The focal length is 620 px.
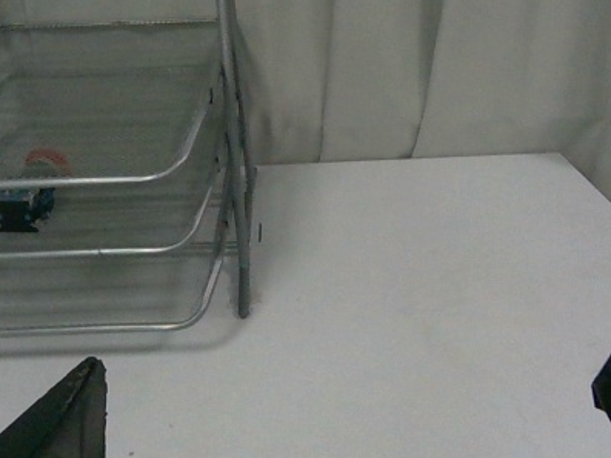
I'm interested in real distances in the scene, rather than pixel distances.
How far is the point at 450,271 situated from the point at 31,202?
0.372m

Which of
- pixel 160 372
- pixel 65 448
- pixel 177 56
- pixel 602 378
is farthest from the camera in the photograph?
pixel 177 56

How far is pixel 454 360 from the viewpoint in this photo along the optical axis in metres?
0.483

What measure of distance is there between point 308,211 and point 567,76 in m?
0.349

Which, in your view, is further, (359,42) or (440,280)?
(359,42)

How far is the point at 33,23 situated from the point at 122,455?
46.4cm

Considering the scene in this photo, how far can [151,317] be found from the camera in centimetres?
52.2

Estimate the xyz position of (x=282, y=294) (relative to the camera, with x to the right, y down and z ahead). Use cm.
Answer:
(-2.1, 5.9, 55.2)

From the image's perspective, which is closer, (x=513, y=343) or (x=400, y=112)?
(x=513, y=343)

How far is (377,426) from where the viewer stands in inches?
16.77

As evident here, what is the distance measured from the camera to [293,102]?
2.368 ft

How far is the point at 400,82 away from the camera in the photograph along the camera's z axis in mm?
714

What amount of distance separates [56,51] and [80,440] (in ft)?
2.131

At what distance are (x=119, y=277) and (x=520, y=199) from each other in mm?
445

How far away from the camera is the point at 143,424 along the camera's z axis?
42.6 cm

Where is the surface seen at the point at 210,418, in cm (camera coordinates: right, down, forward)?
(-6.8, 13.4, 43.2)

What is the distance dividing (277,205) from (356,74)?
0.175m

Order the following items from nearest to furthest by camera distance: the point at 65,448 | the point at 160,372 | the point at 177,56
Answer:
1. the point at 65,448
2. the point at 160,372
3. the point at 177,56

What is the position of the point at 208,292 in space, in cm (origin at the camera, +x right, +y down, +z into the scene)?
(-7.3, 4.8, 45.9)

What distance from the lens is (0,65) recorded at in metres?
0.652

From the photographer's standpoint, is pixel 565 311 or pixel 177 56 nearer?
pixel 565 311

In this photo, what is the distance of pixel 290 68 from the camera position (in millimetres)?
696

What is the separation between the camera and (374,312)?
1.748 feet
